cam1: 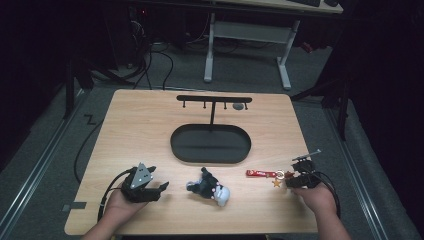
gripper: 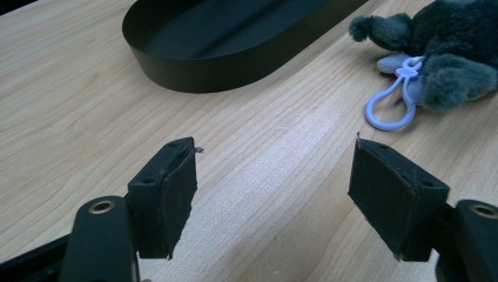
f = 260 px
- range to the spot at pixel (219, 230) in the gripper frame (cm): 13
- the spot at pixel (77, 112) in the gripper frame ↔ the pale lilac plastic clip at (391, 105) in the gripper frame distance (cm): 23
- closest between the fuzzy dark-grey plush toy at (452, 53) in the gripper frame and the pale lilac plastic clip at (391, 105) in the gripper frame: fuzzy dark-grey plush toy
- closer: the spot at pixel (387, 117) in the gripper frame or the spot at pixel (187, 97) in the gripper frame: spot at pixel (387, 117) in the gripper frame
